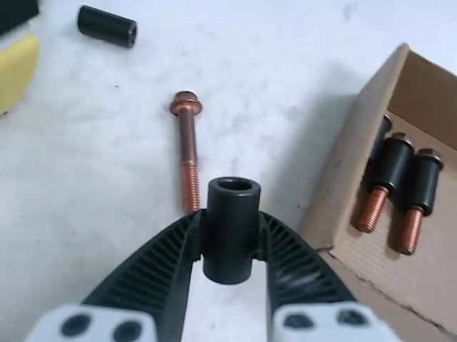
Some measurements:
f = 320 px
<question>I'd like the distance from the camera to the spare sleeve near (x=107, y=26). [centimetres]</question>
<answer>Roughly 20.1 cm.</answer>
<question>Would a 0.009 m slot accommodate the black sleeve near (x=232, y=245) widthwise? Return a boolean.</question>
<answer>false</answer>
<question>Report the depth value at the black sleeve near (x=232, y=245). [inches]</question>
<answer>Somewhere near 4.7 in.</answer>
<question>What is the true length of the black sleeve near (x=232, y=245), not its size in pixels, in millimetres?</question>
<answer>Best guess, 42 mm.</answer>
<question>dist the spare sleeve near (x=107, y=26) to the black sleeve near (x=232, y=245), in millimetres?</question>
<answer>Best guess: 163 mm.</answer>
